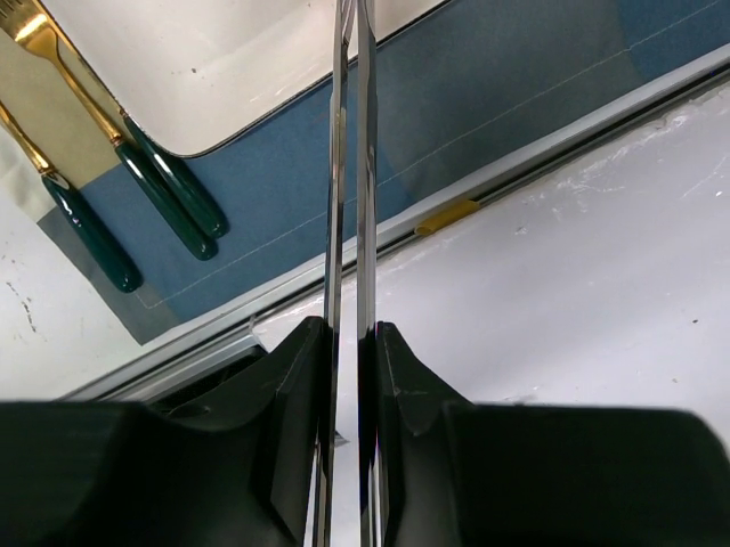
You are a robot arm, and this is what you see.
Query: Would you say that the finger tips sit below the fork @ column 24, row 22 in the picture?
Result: yes
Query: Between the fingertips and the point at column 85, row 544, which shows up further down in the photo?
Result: the point at column 85, row 544
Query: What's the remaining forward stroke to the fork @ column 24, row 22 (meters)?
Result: ~0.157m
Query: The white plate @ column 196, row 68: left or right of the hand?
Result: left
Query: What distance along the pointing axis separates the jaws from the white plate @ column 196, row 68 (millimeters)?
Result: ~143mm
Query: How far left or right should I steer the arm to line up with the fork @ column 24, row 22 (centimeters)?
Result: left: 16.6cm
